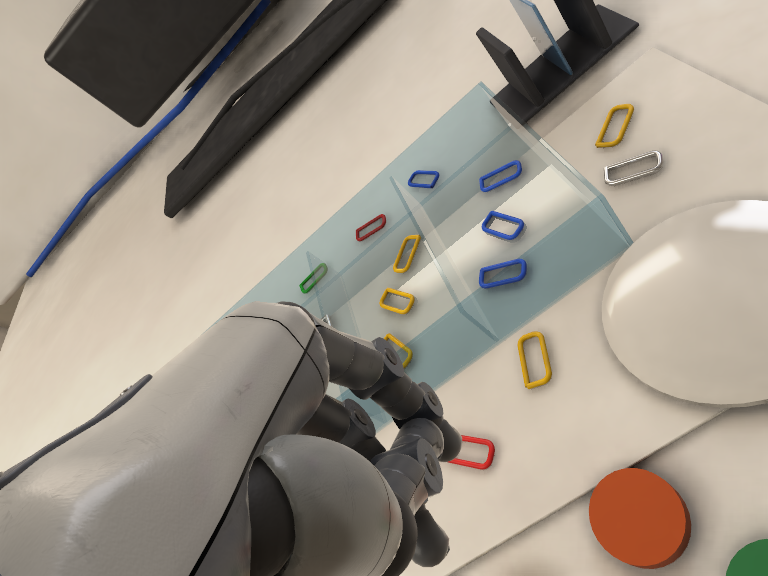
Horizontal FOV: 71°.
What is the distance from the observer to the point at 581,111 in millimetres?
419

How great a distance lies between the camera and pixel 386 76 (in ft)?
2.191

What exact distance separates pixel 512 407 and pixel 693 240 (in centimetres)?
14.2

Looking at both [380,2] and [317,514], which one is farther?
[380,2]

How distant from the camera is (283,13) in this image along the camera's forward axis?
1101 millimetres

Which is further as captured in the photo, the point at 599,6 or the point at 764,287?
the point at 599,6

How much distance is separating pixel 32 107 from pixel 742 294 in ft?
4.460

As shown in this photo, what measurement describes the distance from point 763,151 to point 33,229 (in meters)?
1.508

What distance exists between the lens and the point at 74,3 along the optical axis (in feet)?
3.489

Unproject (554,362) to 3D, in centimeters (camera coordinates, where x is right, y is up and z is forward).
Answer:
(10.5, -4.6, 33.0)

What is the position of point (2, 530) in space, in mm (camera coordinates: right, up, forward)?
(-48, -31, 67)

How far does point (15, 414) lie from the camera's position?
960 mm

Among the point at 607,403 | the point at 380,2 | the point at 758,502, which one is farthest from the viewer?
the point at 380,2

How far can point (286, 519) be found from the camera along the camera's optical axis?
0.304 feet

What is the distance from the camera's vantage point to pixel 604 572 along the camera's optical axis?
26.2 cm

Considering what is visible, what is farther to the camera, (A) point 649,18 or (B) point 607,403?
(A) point 649,18

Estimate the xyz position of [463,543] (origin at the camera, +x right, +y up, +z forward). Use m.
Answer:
(0.046, -0.149, 0.312)

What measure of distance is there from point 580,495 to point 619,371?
0.235 ft

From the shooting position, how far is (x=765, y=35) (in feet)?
1.147

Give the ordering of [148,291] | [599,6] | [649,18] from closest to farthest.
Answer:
[649,18]
[599,6]
[148,291]

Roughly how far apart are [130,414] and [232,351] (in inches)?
1.01

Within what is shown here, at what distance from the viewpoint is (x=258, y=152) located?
819 millimetres

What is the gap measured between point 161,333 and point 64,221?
32.68 inches
